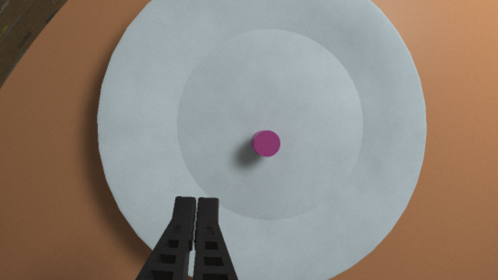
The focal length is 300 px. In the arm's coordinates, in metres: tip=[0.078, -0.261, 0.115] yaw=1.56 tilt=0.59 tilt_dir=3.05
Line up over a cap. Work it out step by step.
Cap: at (266, 143)
Going straight down, the gripper lands at: (201, 173)
Error right in the picture ≈ 0.046 m
Error up in the picture ≈ 0.025 m
Picture right, in the arm's axes = (cos(yaw), sin(yaw)) = (cos(1.56), sin(1.56)) = (0.011, 1.000)
Picture up, in the arm's axes = (-sin(yaw), cos(yaw)) = (-1.000, 0.011)
Move = error right · picture right + error up · picture up = 0.046 · (0.011, 1.000) + 0.025 · (-1.000, 0.011) = (-0.024, 0.046) m
New position = tip + move = (0.078, -0.261) + (-0.024, 0.046) = (0.054, -0.215) m
Distance to move = √((-0.024)² + 0.046²) = 0.052 m
Lined up already (within 0.02 m)? 0.052 ≥ 0.02, so no
